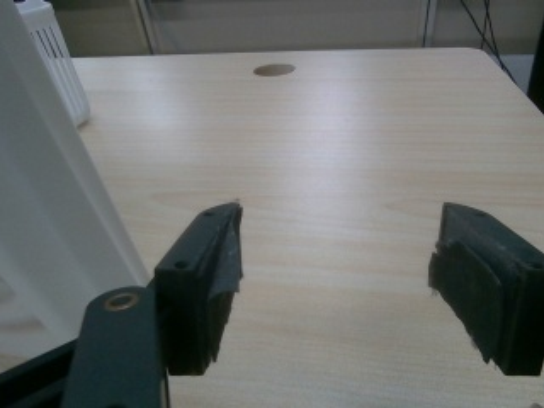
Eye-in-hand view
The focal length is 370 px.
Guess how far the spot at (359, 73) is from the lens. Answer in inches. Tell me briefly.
19.0 in from the camera.

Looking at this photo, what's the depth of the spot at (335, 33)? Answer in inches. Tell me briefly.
Roughly 59.4 in.

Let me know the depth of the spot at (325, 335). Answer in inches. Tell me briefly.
Somewhere near 6.8 in.

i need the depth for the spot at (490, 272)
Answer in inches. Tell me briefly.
Close to 2.8 in.

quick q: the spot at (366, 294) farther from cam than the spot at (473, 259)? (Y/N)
Y

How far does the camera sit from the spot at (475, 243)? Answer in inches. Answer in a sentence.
It's 3.2 in away.

